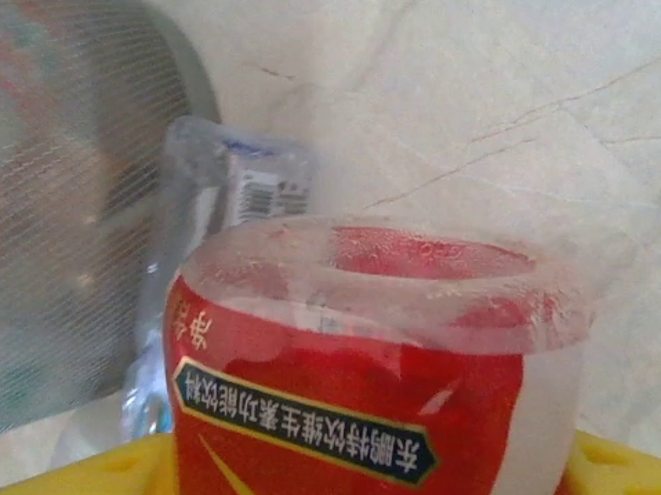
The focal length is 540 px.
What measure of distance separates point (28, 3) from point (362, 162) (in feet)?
0.398

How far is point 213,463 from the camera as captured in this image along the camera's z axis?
74 millimetres

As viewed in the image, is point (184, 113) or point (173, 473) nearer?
point (173, 473)

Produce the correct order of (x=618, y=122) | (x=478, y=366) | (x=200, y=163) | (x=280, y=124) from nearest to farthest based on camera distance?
(x=478, y=366) < (x=618, y=122) < (x=200, y=163) < (x=280, y=124)

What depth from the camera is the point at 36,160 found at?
0.173m

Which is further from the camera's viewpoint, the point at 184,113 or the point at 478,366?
the point at 184,113

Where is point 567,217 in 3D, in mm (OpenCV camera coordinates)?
(72, -9, 162)

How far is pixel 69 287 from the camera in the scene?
0.186 meters

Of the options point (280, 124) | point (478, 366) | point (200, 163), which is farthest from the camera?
point (280, 124)

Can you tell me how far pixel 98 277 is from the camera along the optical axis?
195 millimetres

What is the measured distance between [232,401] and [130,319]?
0.532ft

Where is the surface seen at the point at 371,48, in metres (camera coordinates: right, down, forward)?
(0.015, -0.073, 0.199)

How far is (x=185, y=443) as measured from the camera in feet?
0.254

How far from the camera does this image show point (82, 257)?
0.614ft

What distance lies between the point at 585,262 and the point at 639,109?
0.046 m

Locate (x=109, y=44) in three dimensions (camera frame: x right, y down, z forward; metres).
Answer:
(-0.081, -0.075, 0.204)

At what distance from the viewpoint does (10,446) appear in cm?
34.9

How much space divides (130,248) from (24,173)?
0.152ft

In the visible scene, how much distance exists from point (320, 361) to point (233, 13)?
0.210m

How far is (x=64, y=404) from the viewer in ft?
0.776

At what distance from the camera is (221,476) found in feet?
0.242

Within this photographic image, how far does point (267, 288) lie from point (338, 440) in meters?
0.022

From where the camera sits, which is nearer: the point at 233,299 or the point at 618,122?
the point at 233,299
